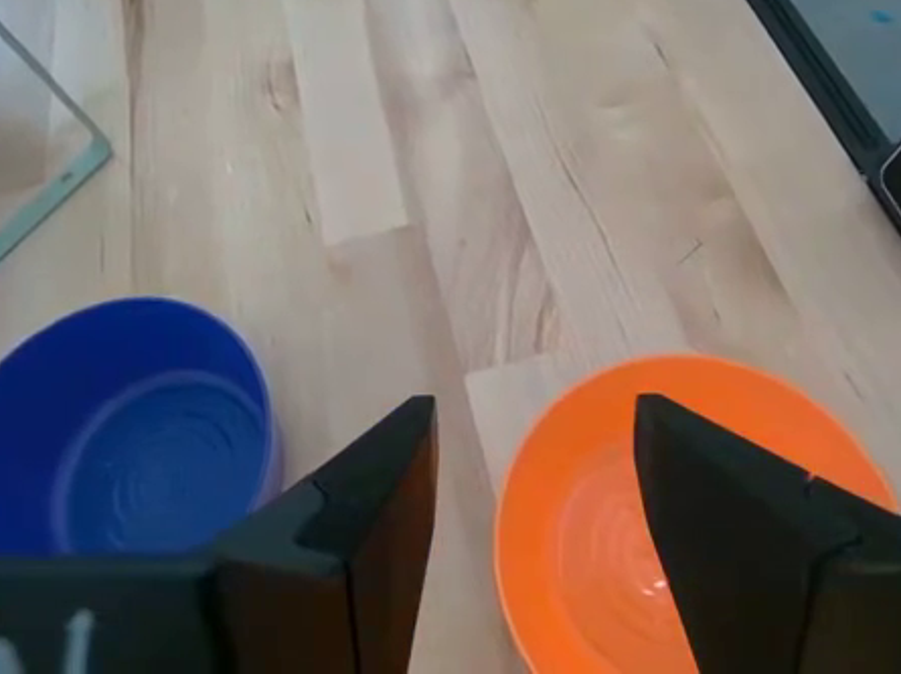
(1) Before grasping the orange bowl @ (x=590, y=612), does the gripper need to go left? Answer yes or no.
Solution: no
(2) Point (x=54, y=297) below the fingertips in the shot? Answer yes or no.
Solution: no
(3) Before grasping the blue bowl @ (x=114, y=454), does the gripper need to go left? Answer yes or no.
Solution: yes
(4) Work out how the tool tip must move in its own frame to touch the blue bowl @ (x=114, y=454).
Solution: left by 0.159m / down by 0.088m / forward by 0.132m
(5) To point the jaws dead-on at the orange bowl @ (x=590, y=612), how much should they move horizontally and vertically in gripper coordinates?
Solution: right by 0.026m / down by 0.113m
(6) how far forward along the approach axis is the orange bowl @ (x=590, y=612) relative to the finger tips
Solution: about 0.076m
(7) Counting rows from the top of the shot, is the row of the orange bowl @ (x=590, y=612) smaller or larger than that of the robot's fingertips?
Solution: larger
